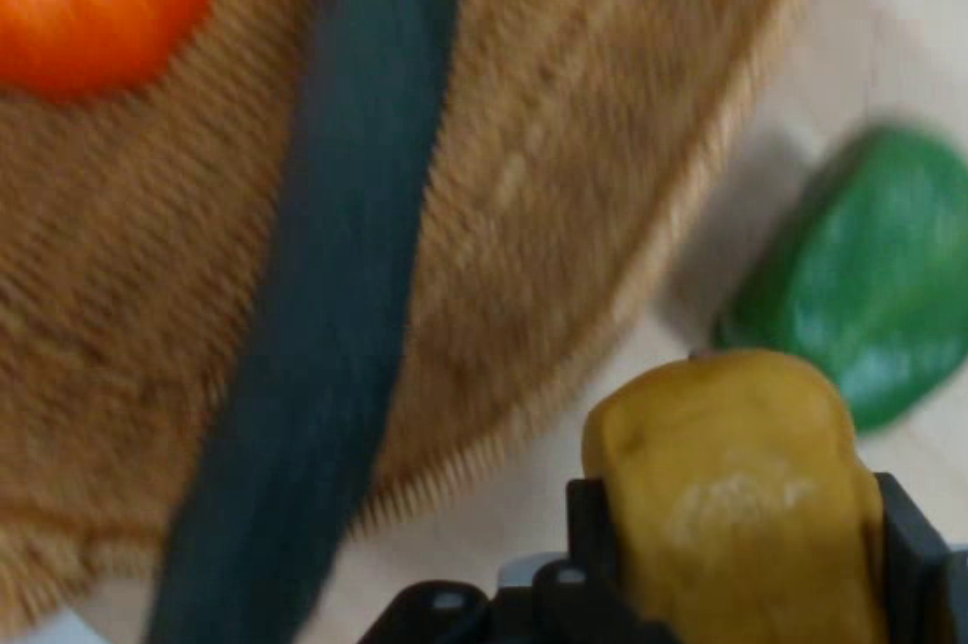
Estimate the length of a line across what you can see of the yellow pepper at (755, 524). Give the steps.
Actual span ≈ 4.3 cm
Endpoints: (617, 533), (883, 517)
Span in pixels = √((883 − 617)² + (533 − 517)²) = 266 px
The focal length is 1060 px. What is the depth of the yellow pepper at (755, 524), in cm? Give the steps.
Depth = focal length × actual span / span in pixels = 1060 × 4.3 / 266 = 17.1 cm
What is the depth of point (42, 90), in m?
0.278
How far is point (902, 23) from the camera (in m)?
0.349
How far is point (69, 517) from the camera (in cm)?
28.8
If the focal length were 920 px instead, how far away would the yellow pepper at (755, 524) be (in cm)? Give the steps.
Depth = focal length × actual span / span in pixels = 920 × 4.3 / 266 = 14.9 cm
